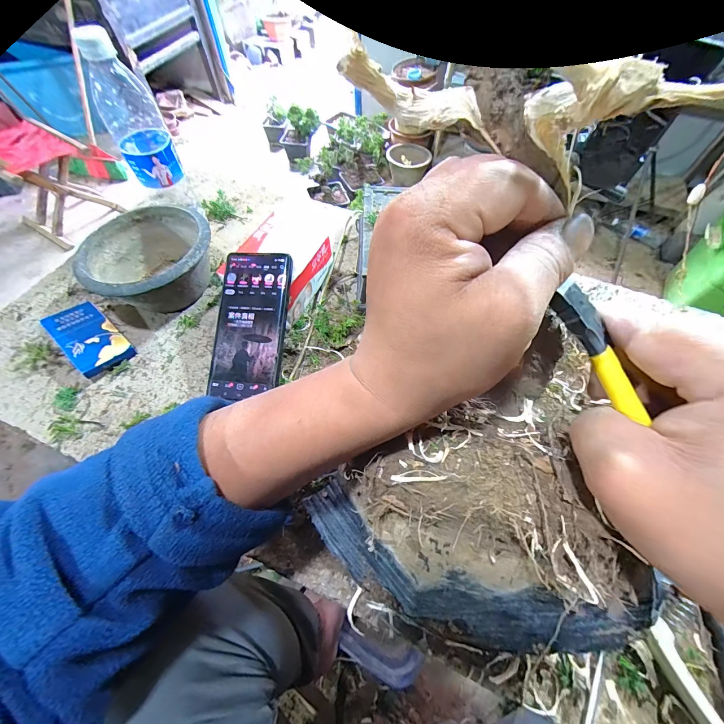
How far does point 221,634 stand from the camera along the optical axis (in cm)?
23.1

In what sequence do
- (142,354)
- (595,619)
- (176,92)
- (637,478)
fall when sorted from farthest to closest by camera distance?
(176,92)
(142,354)
(595,619)
(637,478)

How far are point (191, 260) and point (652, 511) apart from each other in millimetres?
424

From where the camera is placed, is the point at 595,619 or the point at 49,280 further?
the point at 49,280

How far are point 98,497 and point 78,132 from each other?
2.223 metres

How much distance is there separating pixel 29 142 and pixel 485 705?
2.014 metres

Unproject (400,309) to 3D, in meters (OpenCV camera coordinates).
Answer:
(0.015, -0.020, 0.122)

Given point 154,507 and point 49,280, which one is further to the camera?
point 49,280

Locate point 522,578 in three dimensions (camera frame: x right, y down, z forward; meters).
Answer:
(0.077, 0.103, 0.152)

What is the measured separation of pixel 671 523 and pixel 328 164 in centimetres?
142.6

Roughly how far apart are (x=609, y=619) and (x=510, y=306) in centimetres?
18.3

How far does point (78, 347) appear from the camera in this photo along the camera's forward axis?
14.39 inches

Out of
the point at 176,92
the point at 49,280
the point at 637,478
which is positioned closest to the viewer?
the point at 637,478

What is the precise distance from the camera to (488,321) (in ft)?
0.356

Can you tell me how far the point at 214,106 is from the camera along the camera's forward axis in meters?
1.724

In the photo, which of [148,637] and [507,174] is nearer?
[507,174]

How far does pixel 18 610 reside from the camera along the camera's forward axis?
130 millimetres

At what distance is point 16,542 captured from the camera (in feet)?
0.470

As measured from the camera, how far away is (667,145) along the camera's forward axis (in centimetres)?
141.4

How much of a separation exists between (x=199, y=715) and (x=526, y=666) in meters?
0.232

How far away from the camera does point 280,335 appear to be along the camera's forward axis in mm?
339

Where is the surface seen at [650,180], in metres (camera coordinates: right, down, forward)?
(1.139, -0.716, 1.250)

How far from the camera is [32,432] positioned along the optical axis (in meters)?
0.342
